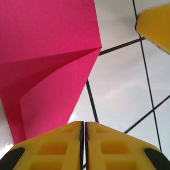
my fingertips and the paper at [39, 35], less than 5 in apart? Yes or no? yes
